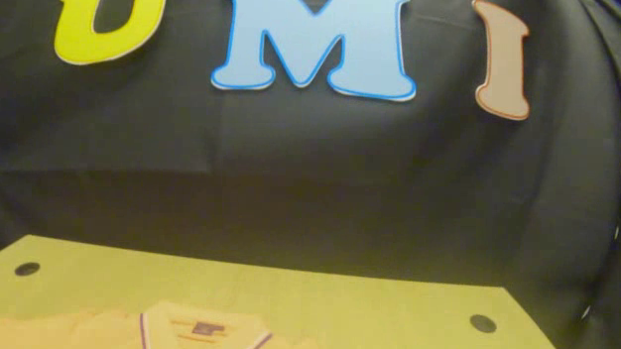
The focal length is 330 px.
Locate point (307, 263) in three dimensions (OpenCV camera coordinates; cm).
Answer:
(-0.4, 18.3, 55.9)

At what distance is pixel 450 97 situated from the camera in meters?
0.519

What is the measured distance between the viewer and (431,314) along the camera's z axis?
438mm

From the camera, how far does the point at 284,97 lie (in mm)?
525

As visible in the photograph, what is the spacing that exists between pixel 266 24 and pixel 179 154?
0.314 meters

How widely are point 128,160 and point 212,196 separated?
7.45 inches

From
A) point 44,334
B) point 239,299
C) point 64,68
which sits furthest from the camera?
point 64,68

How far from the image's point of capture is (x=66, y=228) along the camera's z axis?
1.793ft

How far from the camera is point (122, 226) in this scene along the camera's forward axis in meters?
0.547

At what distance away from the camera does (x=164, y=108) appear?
0.525m

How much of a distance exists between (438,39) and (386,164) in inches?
11.67

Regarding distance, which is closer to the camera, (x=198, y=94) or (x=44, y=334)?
(x=44, y=334)

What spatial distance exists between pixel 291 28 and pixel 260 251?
465mm

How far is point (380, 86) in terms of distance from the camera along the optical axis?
0.520m

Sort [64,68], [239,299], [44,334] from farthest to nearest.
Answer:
[64,68] > [239,299] > [44,334]

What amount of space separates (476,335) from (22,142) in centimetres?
102.4

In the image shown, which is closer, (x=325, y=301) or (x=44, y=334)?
(x=44, y=334)

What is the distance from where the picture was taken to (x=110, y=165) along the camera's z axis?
53.3 centimetres

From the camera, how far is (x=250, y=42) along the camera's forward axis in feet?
1.677

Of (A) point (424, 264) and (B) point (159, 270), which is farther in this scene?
(A) point (424, 264)

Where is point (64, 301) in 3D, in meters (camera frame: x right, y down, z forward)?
(-0.365, 0.195, 0.328)

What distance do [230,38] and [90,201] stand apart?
0.461 meters

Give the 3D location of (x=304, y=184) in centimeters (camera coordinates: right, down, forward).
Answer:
(-1.1, 2.0, 54.2)
